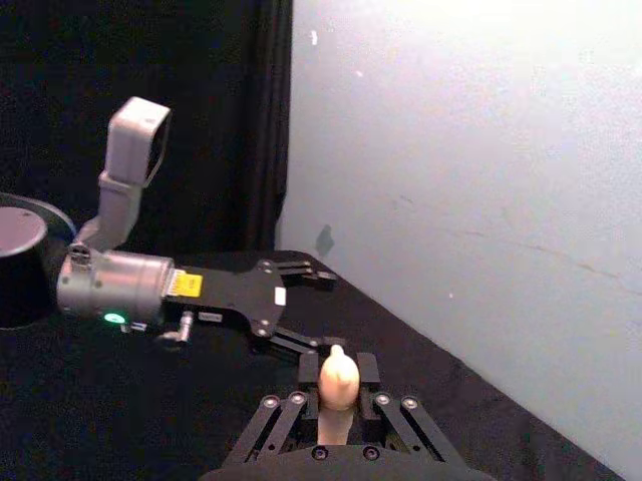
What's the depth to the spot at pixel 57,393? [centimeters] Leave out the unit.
38.1
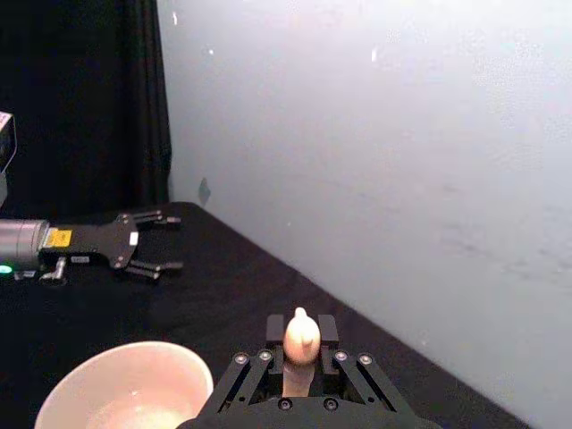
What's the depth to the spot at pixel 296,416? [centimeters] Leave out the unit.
9.5
